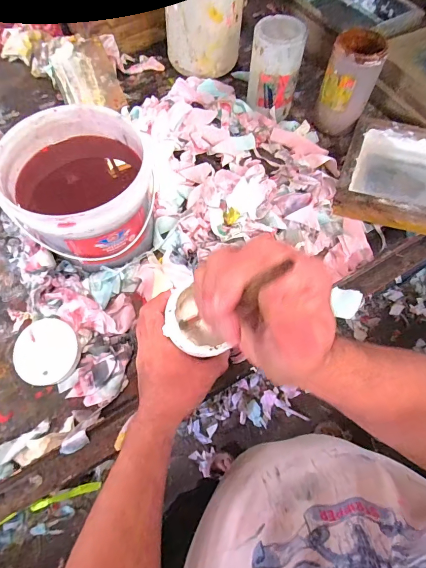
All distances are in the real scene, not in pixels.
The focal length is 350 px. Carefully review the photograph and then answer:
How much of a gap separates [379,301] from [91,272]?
135.8 centimetres

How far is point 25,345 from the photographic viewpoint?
510 millimetres

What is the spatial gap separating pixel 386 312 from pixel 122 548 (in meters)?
1.487

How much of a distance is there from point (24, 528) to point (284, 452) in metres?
1.208

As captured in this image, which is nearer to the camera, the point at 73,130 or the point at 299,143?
the point at 73,130

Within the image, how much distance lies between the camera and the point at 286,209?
623 millimetres

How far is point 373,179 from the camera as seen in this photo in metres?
0.676

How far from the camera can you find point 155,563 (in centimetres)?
34.8

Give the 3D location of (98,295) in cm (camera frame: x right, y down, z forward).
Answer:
(-18.1, 1.9, 55.1)

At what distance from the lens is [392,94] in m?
0.754

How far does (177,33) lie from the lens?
0.725 metres

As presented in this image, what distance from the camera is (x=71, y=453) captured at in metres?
0.464

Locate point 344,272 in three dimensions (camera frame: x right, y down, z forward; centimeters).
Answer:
(22.6, -2.1, 60.3)

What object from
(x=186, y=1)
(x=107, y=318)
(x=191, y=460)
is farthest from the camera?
(x=191, y=460)

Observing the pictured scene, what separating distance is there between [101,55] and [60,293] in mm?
559

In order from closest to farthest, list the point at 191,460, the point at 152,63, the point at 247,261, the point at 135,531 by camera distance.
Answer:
the point at 247,261 → the point at 135,531 → the point at 152,63 → the point at 191,460

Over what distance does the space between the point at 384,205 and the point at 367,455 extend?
0.389 meters

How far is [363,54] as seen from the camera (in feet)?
1.995

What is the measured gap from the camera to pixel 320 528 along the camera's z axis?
296mm

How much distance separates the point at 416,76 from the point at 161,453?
0.848 m

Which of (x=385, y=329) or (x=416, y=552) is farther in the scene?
(x=385, y=329)

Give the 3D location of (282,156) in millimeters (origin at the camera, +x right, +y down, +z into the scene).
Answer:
(137, -252, 693)

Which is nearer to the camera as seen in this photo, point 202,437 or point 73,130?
point 73,130
